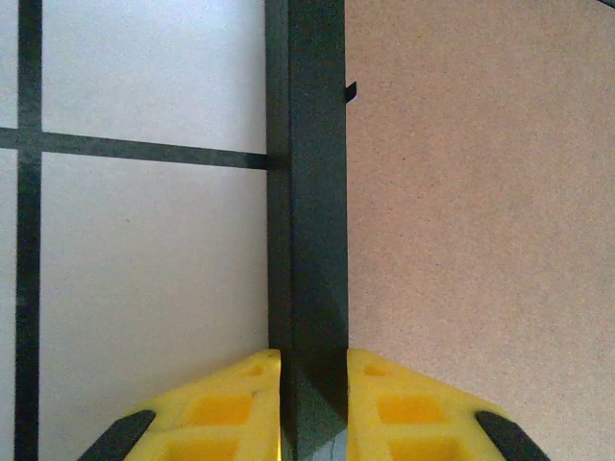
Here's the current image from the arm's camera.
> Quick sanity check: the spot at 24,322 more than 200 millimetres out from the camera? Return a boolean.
False
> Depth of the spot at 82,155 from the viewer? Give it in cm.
7.9 centimetres.
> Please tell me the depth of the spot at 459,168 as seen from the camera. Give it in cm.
12.8 centimetres.
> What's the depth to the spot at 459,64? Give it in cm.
12.8 centimetres.
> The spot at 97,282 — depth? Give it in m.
0.080 metres.
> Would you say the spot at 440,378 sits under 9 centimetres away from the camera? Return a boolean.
False
